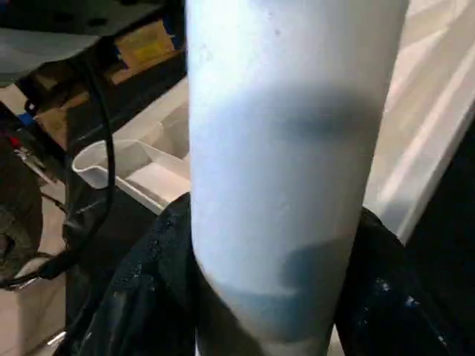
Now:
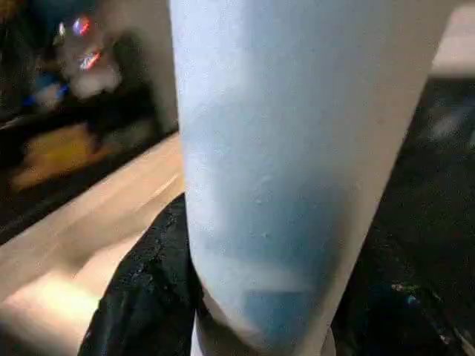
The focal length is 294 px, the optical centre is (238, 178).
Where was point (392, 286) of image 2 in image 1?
on the gripper
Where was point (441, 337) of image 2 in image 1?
on the gripper
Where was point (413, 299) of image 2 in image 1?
on the gripper
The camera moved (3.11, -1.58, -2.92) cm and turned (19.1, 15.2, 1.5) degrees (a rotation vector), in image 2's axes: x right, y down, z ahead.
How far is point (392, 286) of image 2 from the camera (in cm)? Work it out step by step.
Same point in image 1: it moves with the camera, so can't triangulate
Estimated depth ≈ 6.3 cm
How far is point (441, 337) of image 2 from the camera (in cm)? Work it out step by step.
Same point in image 1: it moves with the camera, so can't triangulate
Estimated depth ≈ 5.5 cm
